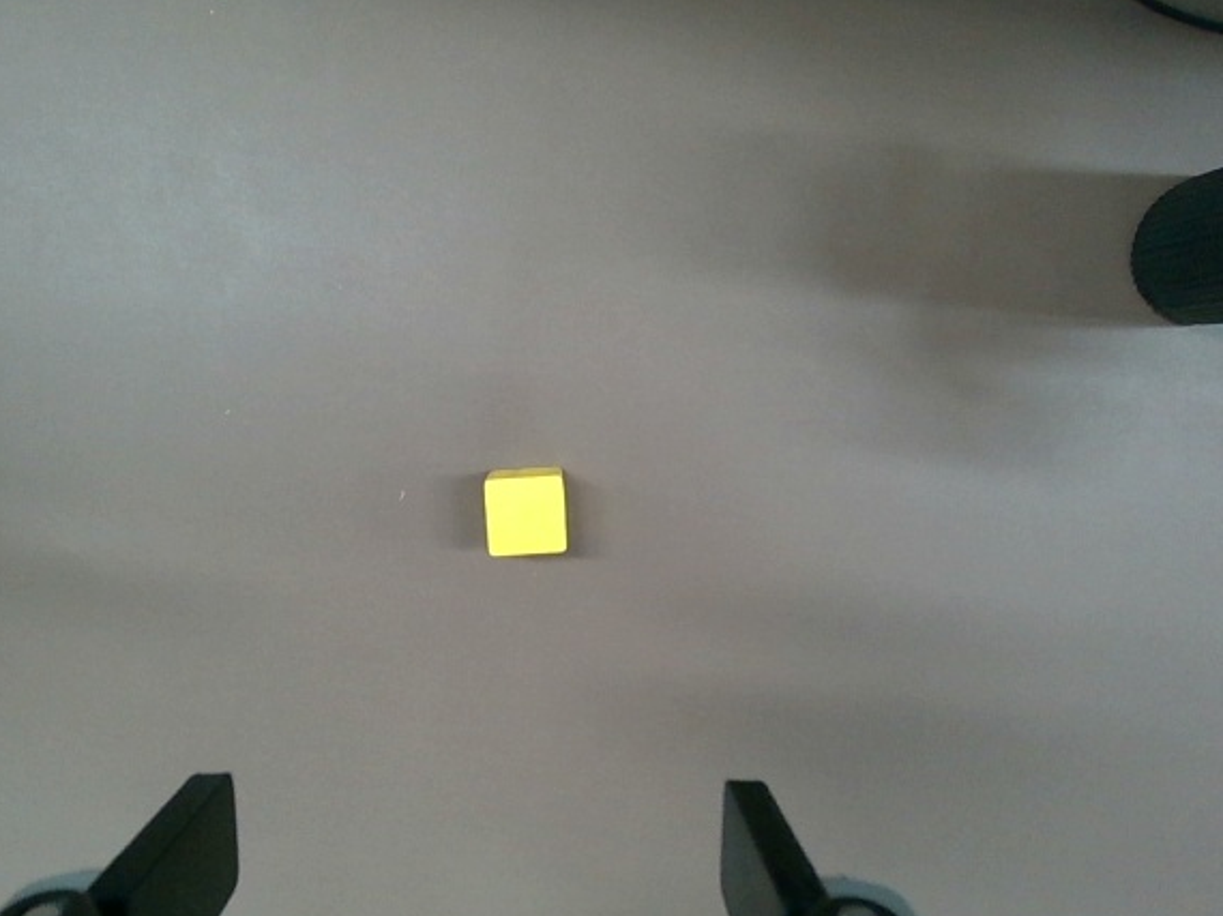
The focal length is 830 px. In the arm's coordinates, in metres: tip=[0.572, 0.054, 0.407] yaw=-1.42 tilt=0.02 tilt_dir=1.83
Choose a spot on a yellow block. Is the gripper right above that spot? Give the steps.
Yellow block: pixel (524, 500)
Going straight down, the gripper lands at: (531, 526)
Gap right in the picture ≈ -0.004 m
Gap up in the picture ≈ 0.017 m
Picture right, in the arm's axes = (cos(yaw), sin(yaw)) = (cos(-1.42), sin(-1.42)) = (0.150, -0.989)
Picture up, in the arm's axes = (-sin(yaw), cos(yaw)) = (0.989, 0.150)
Move = gap right · picture right + gap up · picture up = -0.004 · (0.150, -0.989) + 0.017 · (0.989, 0.150) = (0.016, 0.007) m
Target = tip + move = (0.572, 0.054) + (0.016, 0.007) = (0.588, 0.061) m
Length of the move = √(0.016² + 0.007²) = 0.017 m
Lined up (within 0.02 m)? 0.017 < 0.02, so yes
